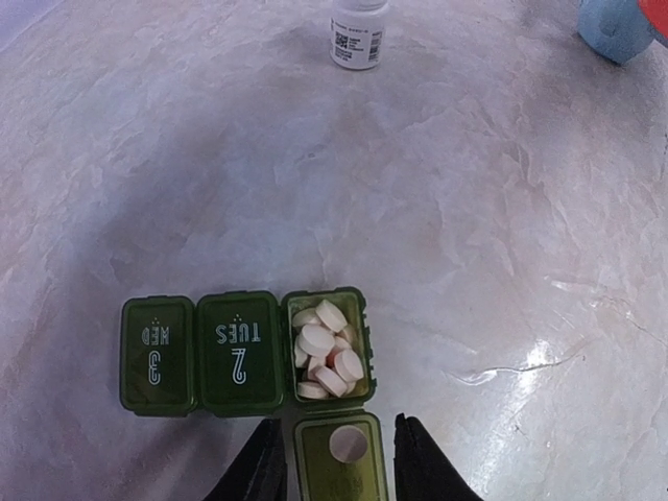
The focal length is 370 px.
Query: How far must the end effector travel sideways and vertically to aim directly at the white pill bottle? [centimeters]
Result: Correction is 1.2 centimetres right and 12.3 centimetres up.
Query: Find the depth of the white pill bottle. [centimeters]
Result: Approximately 17.2 centimetres.
